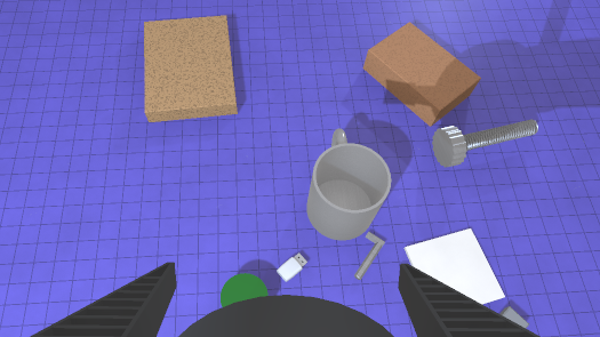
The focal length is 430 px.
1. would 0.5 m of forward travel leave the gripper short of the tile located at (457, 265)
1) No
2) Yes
1
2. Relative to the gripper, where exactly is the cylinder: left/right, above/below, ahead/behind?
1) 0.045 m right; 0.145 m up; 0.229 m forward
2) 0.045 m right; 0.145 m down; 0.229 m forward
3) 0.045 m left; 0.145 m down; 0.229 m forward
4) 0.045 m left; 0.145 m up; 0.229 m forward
3
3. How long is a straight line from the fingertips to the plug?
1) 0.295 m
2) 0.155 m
1
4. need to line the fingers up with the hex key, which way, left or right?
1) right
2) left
1
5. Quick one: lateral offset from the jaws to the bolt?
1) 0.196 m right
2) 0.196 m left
1
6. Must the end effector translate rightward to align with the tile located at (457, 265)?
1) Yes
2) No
1
